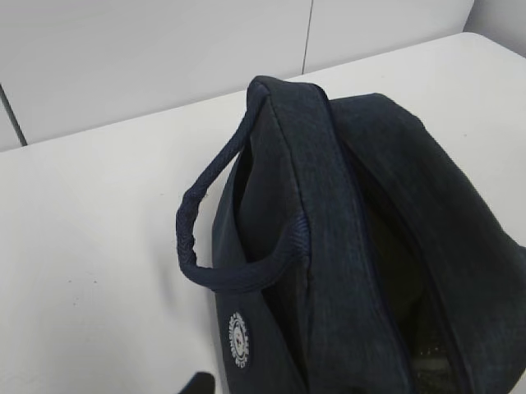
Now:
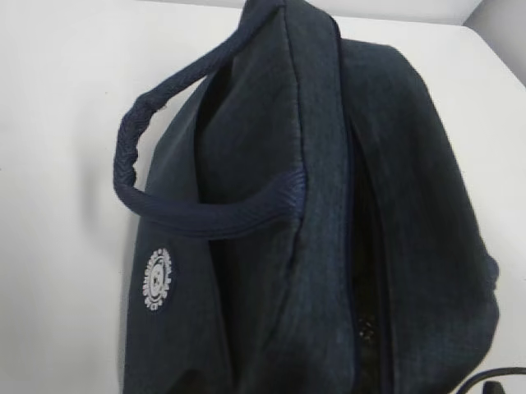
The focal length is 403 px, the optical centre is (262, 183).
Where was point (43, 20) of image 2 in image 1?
[99, 149]
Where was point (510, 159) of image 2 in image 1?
out of view
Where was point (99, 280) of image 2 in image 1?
[191, 353]
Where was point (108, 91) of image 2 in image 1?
[162, 190]
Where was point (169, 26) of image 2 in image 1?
[198, 121]
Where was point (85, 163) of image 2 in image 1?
[158, 256]
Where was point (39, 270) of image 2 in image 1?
[142, 356]
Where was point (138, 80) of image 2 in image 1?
[183, 174]
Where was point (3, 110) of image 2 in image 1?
[86, 231]
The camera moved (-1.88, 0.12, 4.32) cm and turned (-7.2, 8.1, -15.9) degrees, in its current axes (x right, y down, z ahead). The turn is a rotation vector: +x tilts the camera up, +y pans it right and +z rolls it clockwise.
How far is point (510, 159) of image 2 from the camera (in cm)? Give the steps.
Match in image 1: out of view, so can't triangulate
Depth ≈ 52.9 cm
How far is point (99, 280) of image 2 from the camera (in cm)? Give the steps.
Match in image 1: (191, 353)
Lens distortion: small
Without the rotation = (191, 353) rotated by (7.2, -8.1, 15.9) degrees = (97, 269)
Parallax in y = 269 − 280 = -11 px
Pixels from centre = 269 − 183 = 86 px
Depth = (focal length × move down − pixels from centre × move ahead) / parallax = (403 × 0.12 − 86 × 4.32) / (-11) = (48.36 − 371.52) / (-11) = -323.16 / (-11) = 29.4 cm
